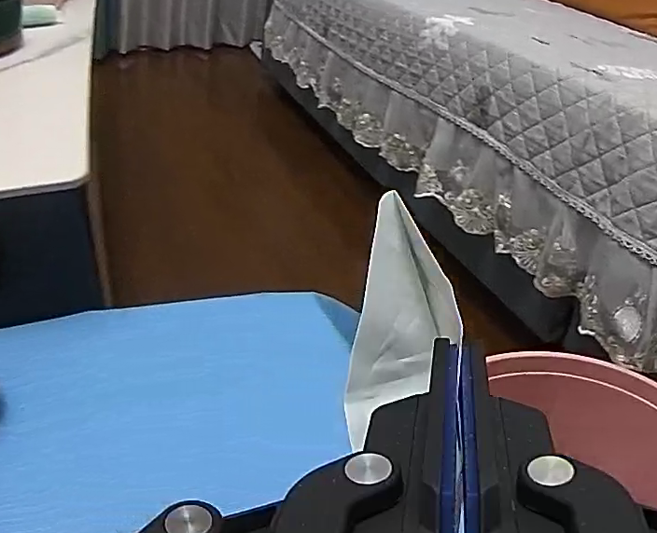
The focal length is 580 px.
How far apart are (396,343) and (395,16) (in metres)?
0.91

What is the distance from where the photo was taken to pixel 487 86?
2.407ft

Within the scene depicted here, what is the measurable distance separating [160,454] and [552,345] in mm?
653

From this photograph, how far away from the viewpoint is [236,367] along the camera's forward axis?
335 millimetres

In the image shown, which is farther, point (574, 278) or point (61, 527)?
point (574, 278)

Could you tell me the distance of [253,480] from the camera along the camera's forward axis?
27.1 cm

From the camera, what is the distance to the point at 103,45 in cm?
185.4

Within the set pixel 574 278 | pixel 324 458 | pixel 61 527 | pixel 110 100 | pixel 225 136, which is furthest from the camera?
pixel 110 100

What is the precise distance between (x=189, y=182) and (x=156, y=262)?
0.29m

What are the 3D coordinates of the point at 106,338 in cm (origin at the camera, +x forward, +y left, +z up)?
(33.8, 13.9, -4.6)

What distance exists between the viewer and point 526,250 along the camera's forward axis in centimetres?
70.5

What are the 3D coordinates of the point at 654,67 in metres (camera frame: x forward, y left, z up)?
(0.699, -0.465, 0.289)

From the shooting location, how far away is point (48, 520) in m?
0.23

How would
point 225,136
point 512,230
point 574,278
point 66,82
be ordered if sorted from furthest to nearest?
point 225,136
point 512,230
point 574,278
point 66,82

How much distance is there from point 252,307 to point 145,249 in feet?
2.17

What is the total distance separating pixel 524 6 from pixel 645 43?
275 mm

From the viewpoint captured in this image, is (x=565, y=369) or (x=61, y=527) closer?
(x=61, y=527)

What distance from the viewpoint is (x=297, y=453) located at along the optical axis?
0.29m

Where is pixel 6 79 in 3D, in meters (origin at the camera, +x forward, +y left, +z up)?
(0.443, 0.301, 0.154)

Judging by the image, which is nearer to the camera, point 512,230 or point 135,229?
point 512,230

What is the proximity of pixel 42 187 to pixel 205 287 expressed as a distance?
621 millimetres

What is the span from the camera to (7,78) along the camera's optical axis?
0.45m

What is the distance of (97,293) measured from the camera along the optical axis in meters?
0.35
